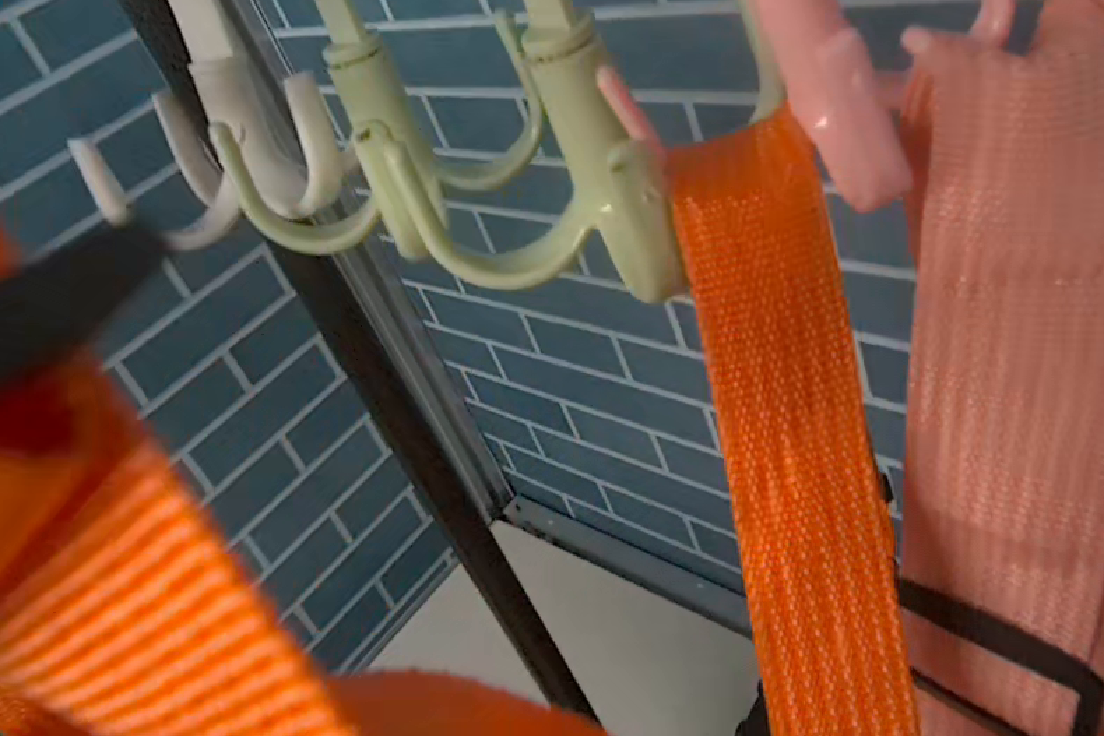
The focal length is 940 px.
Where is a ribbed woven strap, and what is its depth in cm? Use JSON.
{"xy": [816, 546], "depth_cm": 16.6}
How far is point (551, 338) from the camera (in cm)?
65.2
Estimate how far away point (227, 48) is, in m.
0.248
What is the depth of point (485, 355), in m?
0.734
